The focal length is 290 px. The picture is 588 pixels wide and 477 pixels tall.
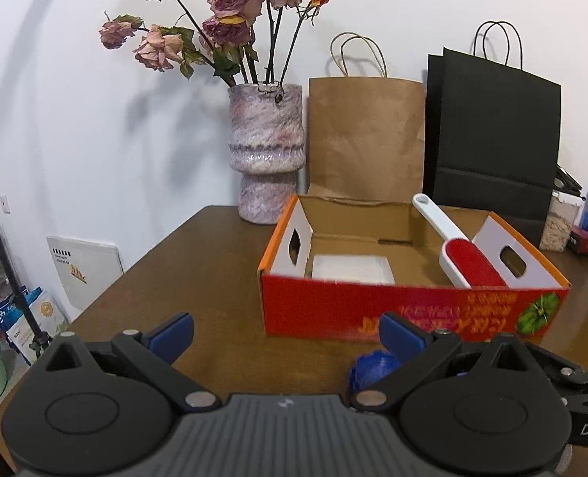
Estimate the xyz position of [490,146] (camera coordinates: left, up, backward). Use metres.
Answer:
(-0.325, 0.152, -0.383)

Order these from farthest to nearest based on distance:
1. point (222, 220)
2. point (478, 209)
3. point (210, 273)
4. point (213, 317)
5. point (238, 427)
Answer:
1. point (222, 220)
2. point (478, 209)
3. point (210, 273)
4. point (213, 317)
5. point (238, 427)

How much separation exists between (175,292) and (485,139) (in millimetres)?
512

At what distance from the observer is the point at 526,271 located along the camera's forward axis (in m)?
0.284

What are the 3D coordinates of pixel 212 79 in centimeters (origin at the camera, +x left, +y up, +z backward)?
(16.8, 33.2, -52.7)

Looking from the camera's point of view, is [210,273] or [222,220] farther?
[222,220]

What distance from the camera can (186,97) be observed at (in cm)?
55.2

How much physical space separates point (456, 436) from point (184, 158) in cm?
67.4

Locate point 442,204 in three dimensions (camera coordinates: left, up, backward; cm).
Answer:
(-24.7, 5.7, -43.7)

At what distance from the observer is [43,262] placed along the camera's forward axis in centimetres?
90.4

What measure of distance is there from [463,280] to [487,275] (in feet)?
0.101

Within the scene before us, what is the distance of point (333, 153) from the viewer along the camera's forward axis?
495 mm

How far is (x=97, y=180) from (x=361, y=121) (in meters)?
0.708

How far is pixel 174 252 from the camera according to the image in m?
0.415

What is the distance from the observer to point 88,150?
2.122 ft

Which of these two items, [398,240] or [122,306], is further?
[398,240]

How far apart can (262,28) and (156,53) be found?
9.84 inches

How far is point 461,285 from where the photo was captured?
28.6 cm

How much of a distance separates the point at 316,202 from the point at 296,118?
0.147 m

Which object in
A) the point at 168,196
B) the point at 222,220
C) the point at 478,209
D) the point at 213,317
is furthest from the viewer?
the point at 168,196

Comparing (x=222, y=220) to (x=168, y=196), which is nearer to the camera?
(x=222, y=220)

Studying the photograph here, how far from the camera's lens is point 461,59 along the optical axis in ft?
1.125

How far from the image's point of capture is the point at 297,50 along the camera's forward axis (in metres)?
0.476
